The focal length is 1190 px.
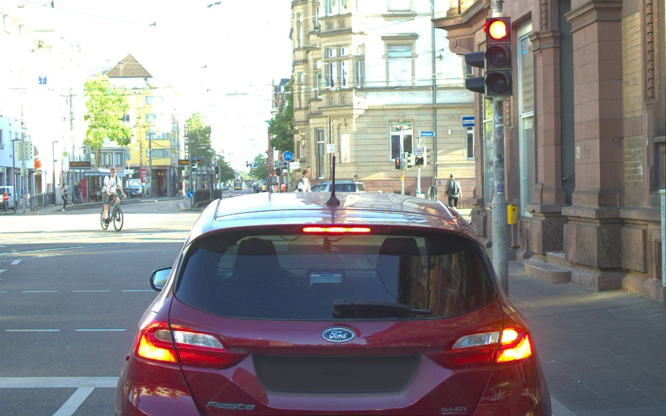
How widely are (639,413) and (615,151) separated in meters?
7.31

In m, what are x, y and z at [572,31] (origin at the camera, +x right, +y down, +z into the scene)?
(3.52, -2.49, 17.32)

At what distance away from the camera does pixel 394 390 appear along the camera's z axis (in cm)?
418

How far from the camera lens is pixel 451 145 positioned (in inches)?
2456

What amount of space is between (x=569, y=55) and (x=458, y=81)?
149 ft

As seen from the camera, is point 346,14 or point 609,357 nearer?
point 609,357

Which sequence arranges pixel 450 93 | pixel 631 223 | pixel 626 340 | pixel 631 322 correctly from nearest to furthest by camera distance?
pixel 626 340 → pixel 631 322 → pixel 631 223 → pixel 450 93

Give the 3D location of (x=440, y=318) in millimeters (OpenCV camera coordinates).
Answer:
(386, 401, 4192)

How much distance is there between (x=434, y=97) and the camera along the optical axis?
62511mm

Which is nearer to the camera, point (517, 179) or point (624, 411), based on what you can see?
point (624, 411)

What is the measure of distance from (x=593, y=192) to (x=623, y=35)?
206 cm

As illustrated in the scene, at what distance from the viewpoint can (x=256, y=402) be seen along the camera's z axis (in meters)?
4.12

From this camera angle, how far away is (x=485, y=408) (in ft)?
13.8

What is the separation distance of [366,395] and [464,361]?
0.37 m

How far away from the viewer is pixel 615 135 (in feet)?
47.6

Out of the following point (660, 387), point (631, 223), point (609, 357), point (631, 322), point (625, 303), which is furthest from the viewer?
point (631, 223)

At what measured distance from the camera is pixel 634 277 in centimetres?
1447

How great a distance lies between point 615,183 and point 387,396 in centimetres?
1090

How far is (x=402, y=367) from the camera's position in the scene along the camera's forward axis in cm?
424

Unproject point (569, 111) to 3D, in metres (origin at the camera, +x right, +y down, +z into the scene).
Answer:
(3.47, -1.34, 17.26)

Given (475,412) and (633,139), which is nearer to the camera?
(475,412)

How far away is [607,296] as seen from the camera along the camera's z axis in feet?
47.0

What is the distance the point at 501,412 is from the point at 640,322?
318 inches
